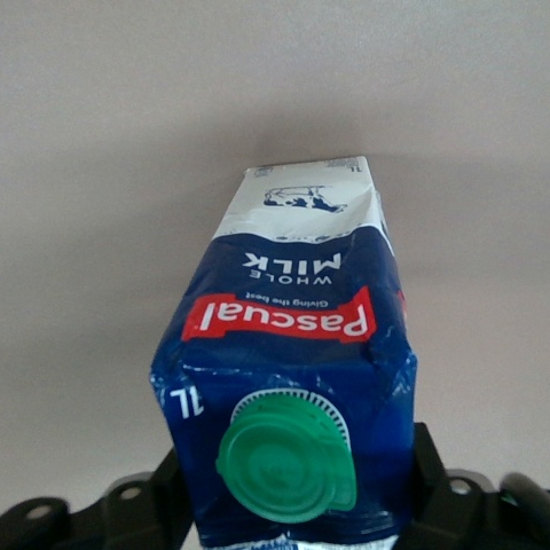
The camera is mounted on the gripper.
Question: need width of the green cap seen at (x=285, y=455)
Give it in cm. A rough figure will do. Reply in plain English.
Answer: The true width of the green cap seen at (x=285, y=455) is 3 centimeters.

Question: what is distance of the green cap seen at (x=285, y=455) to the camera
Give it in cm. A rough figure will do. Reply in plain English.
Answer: In camera coordinates, the green cap seen at (x=285, y=455) has a depth of 11 centimeters.

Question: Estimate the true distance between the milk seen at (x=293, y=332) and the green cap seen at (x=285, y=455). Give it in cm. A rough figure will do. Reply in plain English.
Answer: The distance of the milk seen at (x=293, y=332) from the green cap seen at (x=285, y=455) is about 3 centimeters.

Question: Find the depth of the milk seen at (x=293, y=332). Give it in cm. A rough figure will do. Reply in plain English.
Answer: The camera sees the milk seen at (x=293, y=332) at a depth of 12 centimeters.

